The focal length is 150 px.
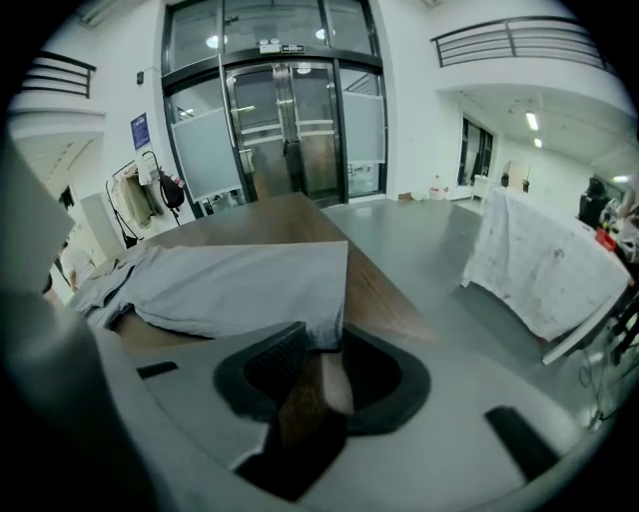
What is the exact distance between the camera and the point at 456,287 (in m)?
0.907

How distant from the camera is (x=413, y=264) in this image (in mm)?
1195

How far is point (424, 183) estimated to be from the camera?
261.0 centimetres

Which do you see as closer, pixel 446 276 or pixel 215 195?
pixel 446 276

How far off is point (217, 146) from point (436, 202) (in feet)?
12.725

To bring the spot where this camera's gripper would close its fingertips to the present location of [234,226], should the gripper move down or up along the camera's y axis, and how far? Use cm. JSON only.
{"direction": "up", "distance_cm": 11.2}

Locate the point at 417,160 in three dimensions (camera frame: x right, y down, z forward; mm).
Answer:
(1800, -1703, 2307)

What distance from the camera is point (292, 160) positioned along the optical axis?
207.5cm

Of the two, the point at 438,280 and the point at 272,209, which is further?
the point at 438,280

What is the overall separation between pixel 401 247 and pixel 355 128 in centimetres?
211.2

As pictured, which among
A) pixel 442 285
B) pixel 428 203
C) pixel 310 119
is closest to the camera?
pixel 442 285

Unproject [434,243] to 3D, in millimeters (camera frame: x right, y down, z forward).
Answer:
(1222, -81, 1413)

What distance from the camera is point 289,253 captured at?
0.206m

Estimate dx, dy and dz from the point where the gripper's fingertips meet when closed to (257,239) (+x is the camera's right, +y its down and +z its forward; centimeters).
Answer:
(-11.1, -7.4, 15.4)

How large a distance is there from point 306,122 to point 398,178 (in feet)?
6.001

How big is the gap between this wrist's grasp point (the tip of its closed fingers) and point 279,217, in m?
0.284

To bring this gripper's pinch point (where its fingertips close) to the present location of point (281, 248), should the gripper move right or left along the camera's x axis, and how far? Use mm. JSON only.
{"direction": "left", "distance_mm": 54}

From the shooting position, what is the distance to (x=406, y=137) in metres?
2.030

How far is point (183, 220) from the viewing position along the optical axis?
1713 millimetres

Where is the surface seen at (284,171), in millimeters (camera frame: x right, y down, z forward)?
(-588, -1226, 2133)

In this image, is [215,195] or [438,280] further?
[215,195]

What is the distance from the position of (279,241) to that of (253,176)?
2309 mm

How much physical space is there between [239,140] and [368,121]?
6.889 ft

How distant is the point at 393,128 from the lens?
197.8 cm

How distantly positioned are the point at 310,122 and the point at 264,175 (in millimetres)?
1061

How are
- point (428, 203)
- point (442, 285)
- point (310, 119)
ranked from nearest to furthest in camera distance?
point (442, 285), point (310, 119), point (428, 203)

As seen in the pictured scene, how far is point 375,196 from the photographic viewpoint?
2.765m
